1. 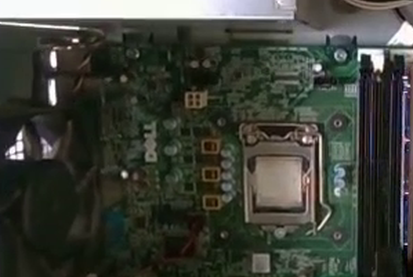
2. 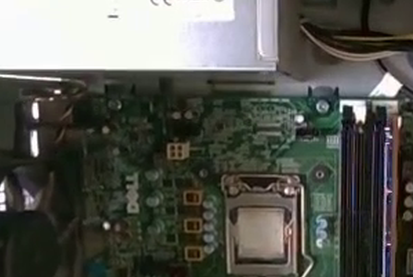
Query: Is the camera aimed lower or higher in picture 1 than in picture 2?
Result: Lower
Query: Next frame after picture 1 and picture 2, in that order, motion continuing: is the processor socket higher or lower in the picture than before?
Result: Lower
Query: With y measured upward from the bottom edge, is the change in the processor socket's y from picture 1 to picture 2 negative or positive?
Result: Negative
